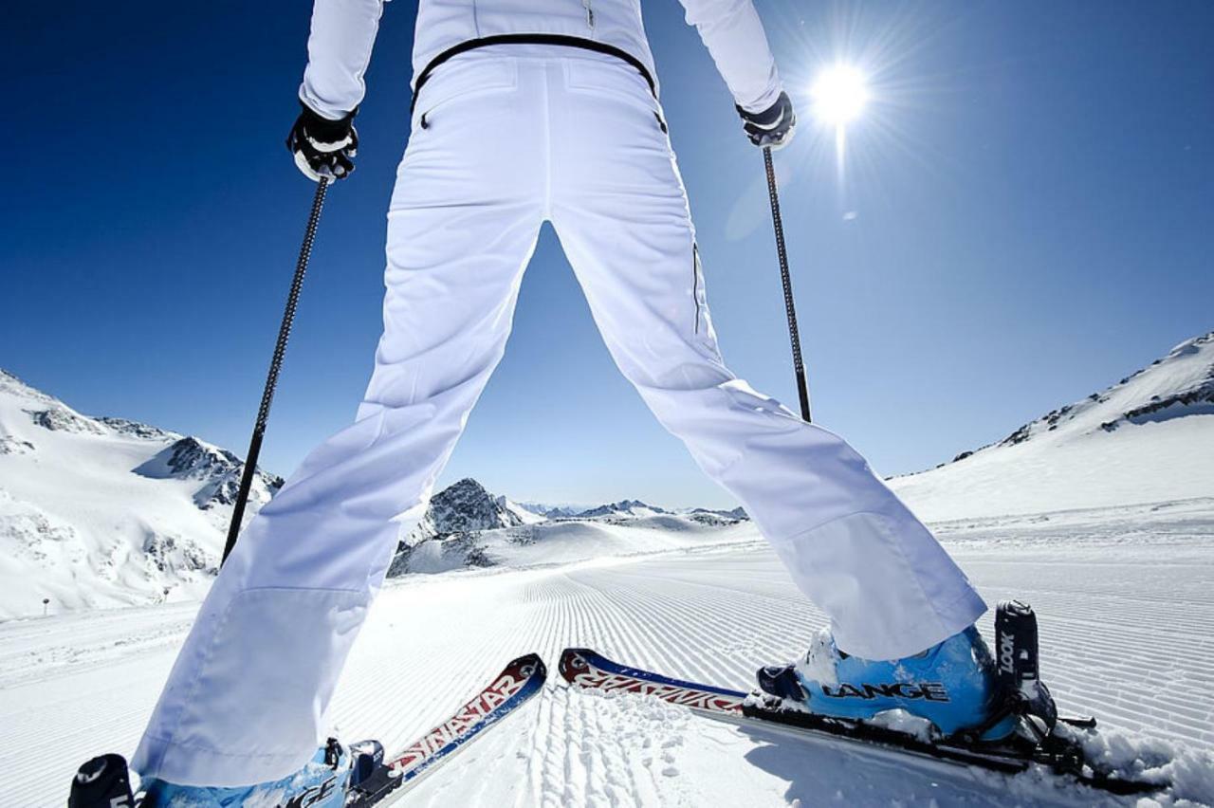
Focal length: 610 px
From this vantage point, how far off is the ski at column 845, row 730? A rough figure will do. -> Looks like 77 centimeters.
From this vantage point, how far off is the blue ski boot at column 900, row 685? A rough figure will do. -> Looks like 68 centimeters.
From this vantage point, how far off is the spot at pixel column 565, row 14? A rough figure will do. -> Looks like 75 centimeters.
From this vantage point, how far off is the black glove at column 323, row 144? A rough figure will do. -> Looks like 87 centimeters.
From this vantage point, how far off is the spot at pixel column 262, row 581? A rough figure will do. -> Looks like 56 centimeters.
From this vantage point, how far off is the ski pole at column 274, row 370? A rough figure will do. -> Looks like 106 centimeters.
